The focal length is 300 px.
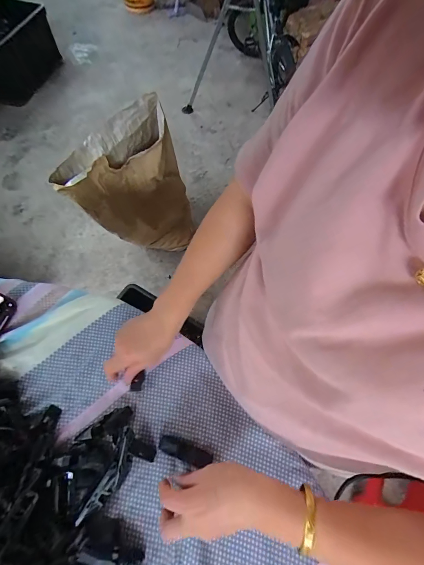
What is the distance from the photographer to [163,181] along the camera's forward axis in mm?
1262

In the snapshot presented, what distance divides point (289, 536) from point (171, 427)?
0.631 feet

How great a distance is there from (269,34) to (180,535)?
8.099 ft

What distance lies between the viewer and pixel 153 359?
1.354ft

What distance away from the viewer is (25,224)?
5.025ft

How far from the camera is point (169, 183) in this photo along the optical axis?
1298 mm

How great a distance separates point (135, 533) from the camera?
1.187 ft

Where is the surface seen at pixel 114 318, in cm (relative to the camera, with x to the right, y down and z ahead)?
(-16.1, 6.0, 49.1)

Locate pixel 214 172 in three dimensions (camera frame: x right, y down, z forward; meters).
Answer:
(0.018, -0.677, 1.818)

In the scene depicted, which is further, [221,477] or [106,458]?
[106,458]

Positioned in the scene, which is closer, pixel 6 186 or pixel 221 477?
pixel 221 477

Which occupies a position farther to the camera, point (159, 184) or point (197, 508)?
point (159, 184)

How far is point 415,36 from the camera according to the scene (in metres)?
0.164

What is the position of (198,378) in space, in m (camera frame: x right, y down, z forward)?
(-0.021, 0.149, 0.458)

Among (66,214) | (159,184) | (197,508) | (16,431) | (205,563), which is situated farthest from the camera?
(66,214)

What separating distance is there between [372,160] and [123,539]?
47.2 centimetres

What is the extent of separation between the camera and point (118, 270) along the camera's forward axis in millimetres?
1483

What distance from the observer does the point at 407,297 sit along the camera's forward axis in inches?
6.78

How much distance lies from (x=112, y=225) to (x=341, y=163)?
1143 millimetres

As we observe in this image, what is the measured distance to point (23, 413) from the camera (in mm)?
408

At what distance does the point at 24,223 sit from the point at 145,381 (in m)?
1.466

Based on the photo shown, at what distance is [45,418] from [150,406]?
5.60 inches

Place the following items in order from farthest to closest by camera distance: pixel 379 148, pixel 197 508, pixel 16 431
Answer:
pixel 16 431 → pixel 197 508 → pixel 379 148
